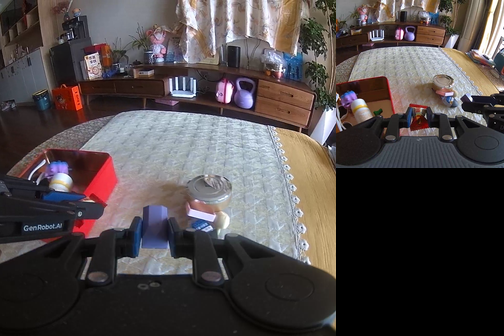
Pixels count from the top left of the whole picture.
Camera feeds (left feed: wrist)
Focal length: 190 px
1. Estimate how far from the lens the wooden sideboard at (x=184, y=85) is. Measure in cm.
Roughly 179.8 centimetres.
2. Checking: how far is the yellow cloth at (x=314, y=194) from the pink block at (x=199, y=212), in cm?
Roughly 28.3 centimetres.
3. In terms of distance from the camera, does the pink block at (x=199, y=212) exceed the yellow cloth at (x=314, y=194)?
No.
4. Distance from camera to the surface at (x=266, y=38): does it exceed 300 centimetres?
No.
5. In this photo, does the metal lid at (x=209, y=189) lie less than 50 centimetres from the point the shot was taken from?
Yes.
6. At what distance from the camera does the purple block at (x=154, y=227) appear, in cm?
Roughly 13.2 centimetres.
